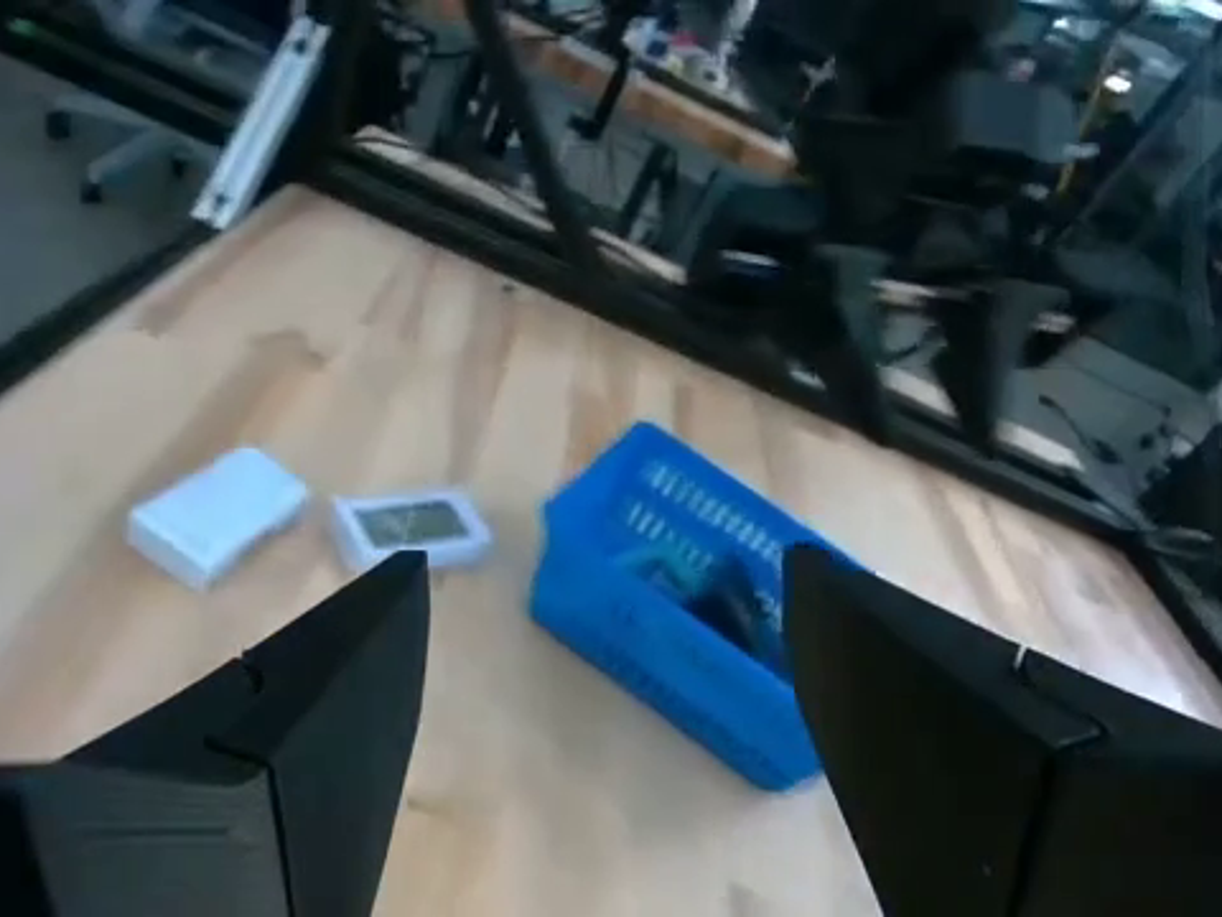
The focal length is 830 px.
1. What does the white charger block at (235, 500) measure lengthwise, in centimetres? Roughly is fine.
Roughly 6 centimetres
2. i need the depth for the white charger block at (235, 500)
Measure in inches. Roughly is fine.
Roughly 12 inches
